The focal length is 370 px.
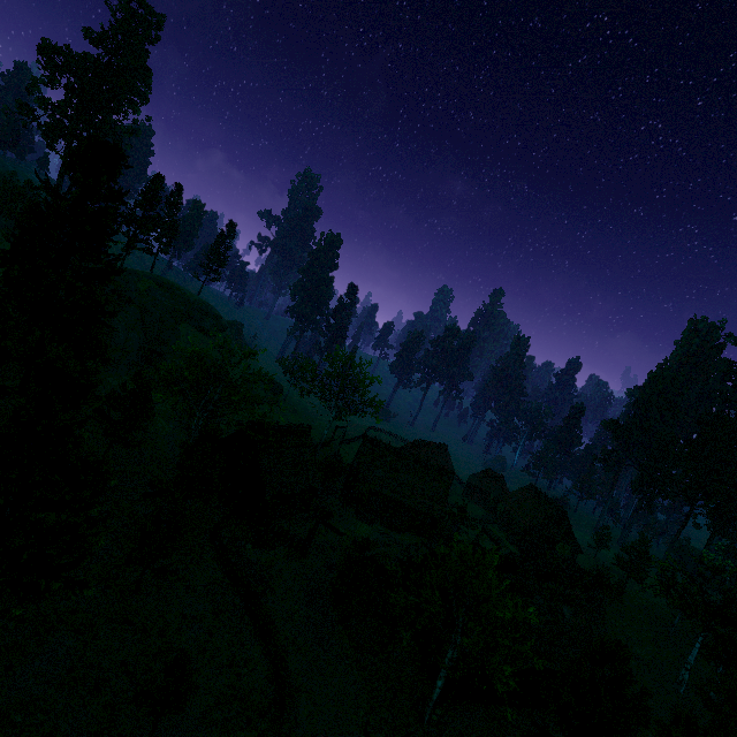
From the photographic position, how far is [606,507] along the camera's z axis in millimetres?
75875

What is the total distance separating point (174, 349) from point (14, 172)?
68865 mm

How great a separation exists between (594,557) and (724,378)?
161 ft

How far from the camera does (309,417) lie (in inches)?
2911

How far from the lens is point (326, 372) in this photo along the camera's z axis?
2233 inches

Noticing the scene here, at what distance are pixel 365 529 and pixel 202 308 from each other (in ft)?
163

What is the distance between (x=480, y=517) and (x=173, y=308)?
62.6 m

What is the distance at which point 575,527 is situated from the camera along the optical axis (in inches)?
3012

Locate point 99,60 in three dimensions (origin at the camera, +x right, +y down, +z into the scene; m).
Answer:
(-42.82, -49.06, 58.69)

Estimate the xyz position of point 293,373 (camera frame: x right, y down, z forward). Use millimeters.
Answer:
(-14929, 1026, 72938)

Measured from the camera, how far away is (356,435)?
77.7m

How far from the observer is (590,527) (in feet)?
255

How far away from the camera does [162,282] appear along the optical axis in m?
62.9

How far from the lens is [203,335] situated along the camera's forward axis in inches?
2662

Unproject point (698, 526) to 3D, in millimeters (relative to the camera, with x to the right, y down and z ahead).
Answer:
(56768, 27245, 63406)

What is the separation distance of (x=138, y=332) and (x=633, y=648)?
71.1 meters

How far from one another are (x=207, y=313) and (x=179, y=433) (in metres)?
31.3

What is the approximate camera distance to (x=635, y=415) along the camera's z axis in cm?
7775
